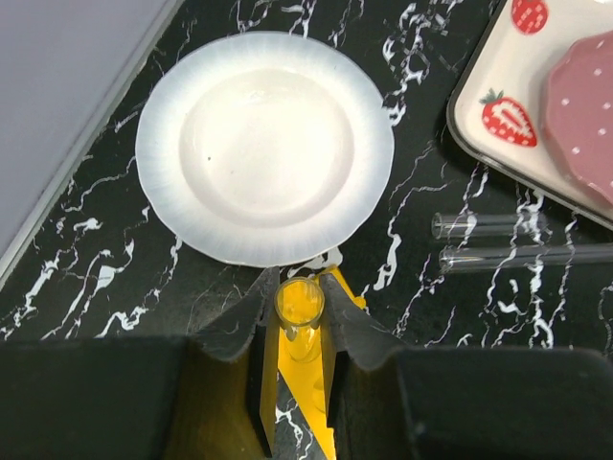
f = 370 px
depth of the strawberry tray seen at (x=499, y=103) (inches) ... 14.2
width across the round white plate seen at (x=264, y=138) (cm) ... 20.7
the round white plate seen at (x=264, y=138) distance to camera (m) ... 0.333
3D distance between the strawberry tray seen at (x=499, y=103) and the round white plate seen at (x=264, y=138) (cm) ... 23.1
